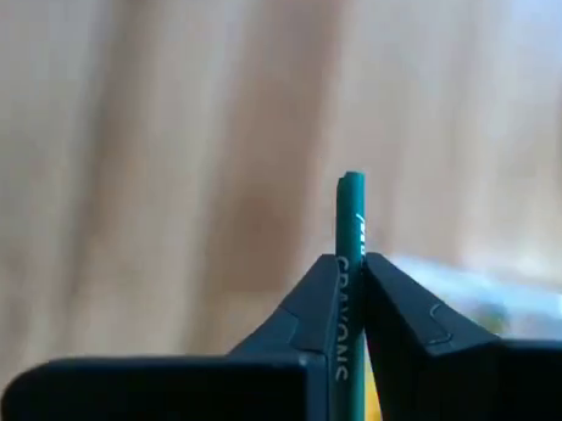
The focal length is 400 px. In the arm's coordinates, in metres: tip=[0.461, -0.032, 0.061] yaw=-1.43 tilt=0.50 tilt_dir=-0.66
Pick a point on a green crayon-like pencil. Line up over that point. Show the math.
Green crayon-like pencil: at (352, 208)
Spot straight below the gripper: (284, 249)
Error right in the picture ≈ -0.001 m
Error up in the picture ≈ 0.018 m
Picture right, in the arm's axes = (cos(yaw), sin(yaw)) = (cos(-1.43), sin(-1.43)) = (0.140, -0.990)
Picture up, in the arm's axes = (-sin(yaw), cos(yaw)) = (0.990, 0.140)
Move = error right × picture right + error up × picture up = -0.001 × (0.140, -0.990) + 0.018 × (0.990, 0.140) = (0.018, 0.004) m
Target = tip + move = (0.461, -0.032) + (0.018, 0.004) = (0.479, -0.028) m
Distance to move = √(0.018² + 0.004²) = 0.018 m
Already lined up (within 0.02 m)? 0.018 < 0.02, so yes
